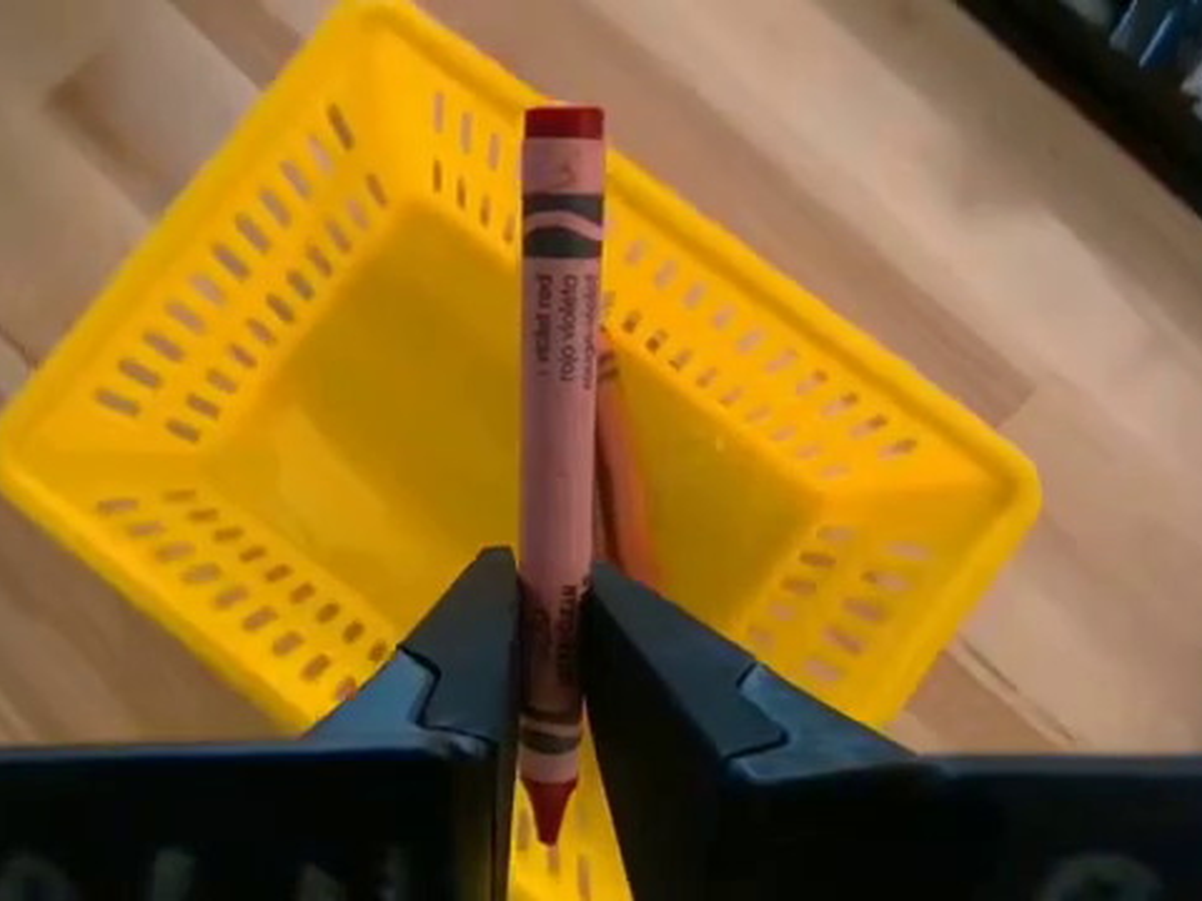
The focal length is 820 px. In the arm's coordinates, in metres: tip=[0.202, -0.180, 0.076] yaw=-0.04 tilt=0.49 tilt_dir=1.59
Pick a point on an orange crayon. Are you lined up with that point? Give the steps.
Orange crayon: pixel (624, 504)
Spot straight below the gripper: (546, 576)
Error right in the image ≈ 0.017 m
Error up in the image ≈ 0.017 m
Image right, in the arm's axes = (cos(yaw), sin(yaw)) = (cos(-0.04), sin(-0.04)) = (0.999, -0.040)
Image up, in the arm's axes = (-sin(yaw), cos(yaw)) = (0.040, 0.999)
Move = error right · image right + error up · image up = 0.017 · (0.999, -0.040) + 0.017 · (0.040, 0.999) = (0.018, 0.016) m
Target = tip + move = (0.202, -0.180) + (0.018, 0.016) = (0.220, -0.164) m
Length of the move = √(0.018² + 0.016²) = 0.024 m
Lined up (within 0.02 m)? 0.024 ≥ 0.02, so no
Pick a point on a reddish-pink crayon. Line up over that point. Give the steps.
Reddish-pink crayon: pixel (557, 376)
Spot straight below the gripper: (546, 576)
Error right in the image ≈ -0.004 m
Error up in the image ≈ 0.023 m
Image right, in the arm's axes = (cos(yaw), sin(yaw)) = (cos(-0.04), sin(-0.04)) = (0.999, -0.040)
Image up, in the arm's axes = (-sin(yaw), cos(yaw)) = (0.040, 0.999)
Move = error right · image right + error up · image up = -0.004 · (0.999, -0.040) + 0.023 · (0.040, 0.999) = (-0.003, 0.023) m
Target = tip + move = (0.202, -0.180) + (-0.003, 0.023) = (0.199, -0.157) m
Length of the move = √((-0.003)² + 0.023²) = 0.023 m
Lined up to begin with (within 0.02 m)? 0.023 ≥ 0.02, so no
